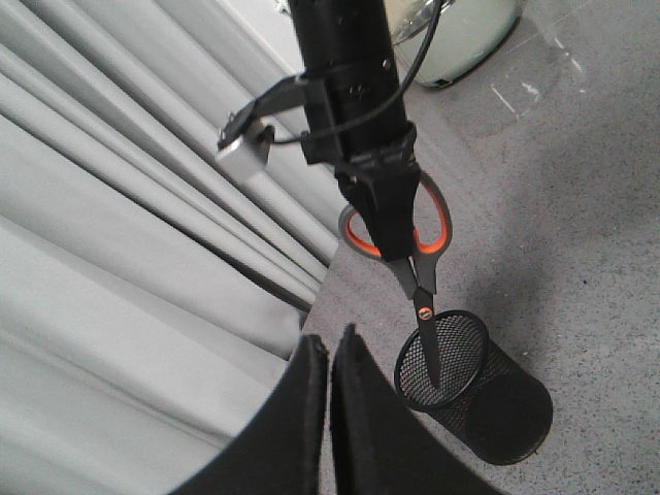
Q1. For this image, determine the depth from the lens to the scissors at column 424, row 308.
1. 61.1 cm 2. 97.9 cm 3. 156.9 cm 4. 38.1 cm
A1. 4. 38.1 cm

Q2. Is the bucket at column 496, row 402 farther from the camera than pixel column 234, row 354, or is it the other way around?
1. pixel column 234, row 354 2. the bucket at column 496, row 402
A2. 1. pixel column 234, row 354

